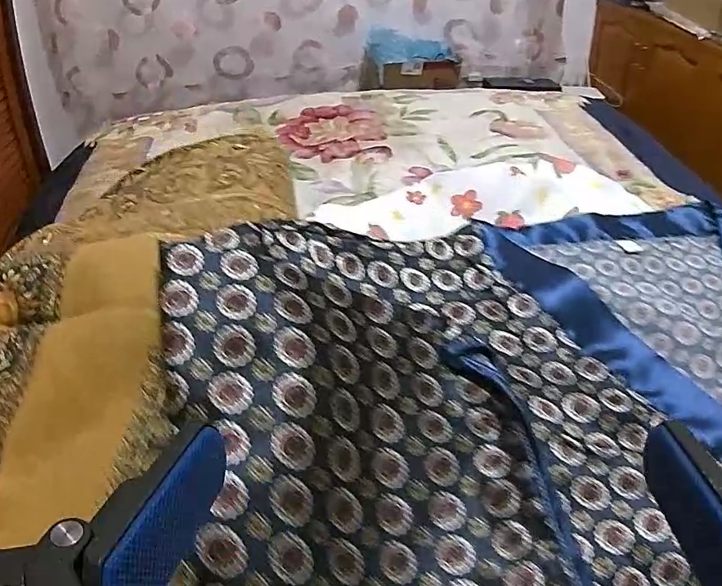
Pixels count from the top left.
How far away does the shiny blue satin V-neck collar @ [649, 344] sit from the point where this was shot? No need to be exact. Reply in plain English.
Its depth is about 10 in.

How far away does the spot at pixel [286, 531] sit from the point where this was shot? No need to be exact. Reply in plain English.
Its depth is about 6 in.

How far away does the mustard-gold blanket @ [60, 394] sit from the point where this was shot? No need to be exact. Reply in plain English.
Its depth is about 7 in.

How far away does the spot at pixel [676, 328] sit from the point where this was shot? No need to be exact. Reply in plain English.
Its depth is about 10 in.

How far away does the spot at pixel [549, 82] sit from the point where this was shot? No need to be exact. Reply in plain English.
Its depth is about 78 in.

